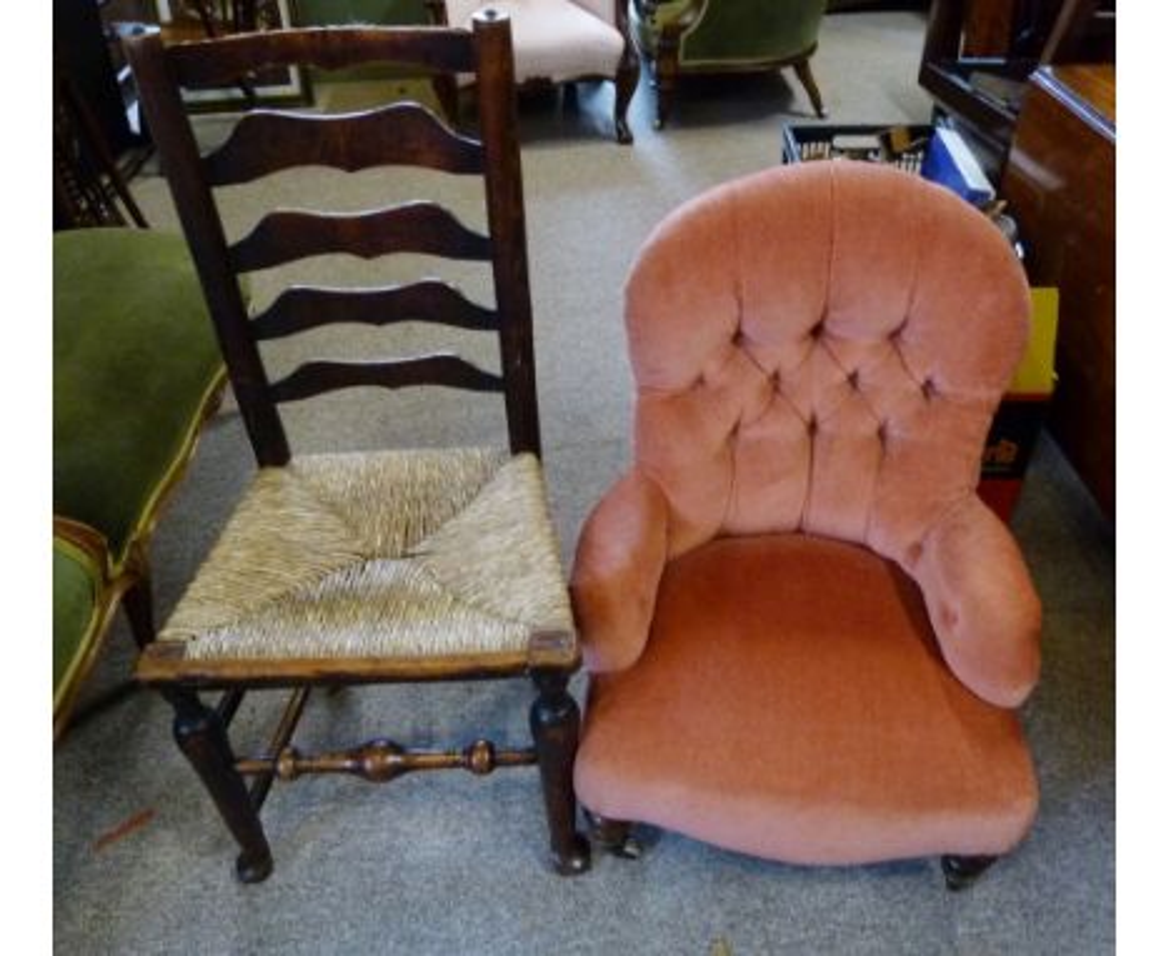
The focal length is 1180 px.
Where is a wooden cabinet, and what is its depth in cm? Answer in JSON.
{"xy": [1072, 251], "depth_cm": 176.3}
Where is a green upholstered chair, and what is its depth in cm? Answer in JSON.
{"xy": [118, 424], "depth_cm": 163.1}
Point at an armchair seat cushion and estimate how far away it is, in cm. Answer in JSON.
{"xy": [801, 714], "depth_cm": 128.4}
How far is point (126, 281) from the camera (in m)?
1.88
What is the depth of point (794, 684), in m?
1.31
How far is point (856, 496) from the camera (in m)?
1.44
